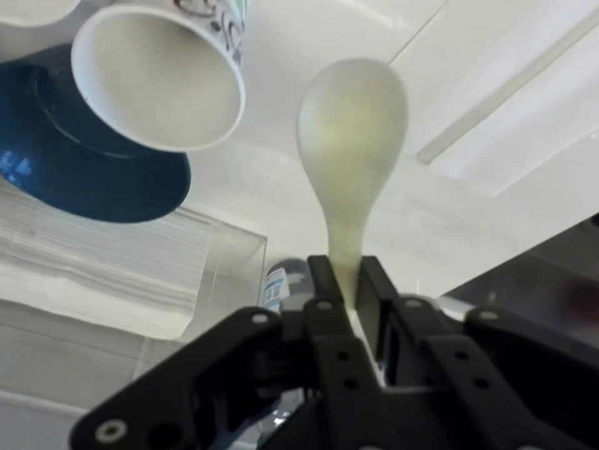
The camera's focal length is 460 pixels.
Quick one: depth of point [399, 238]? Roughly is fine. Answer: 52 centimetres.
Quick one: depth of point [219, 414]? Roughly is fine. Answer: 10 centimetres.
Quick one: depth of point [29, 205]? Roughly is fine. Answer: 42 centimetres.
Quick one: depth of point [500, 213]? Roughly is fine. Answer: 48 centimetres.
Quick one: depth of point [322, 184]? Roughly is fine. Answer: 16 centimetres.
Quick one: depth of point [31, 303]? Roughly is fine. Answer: 45 centimetres.
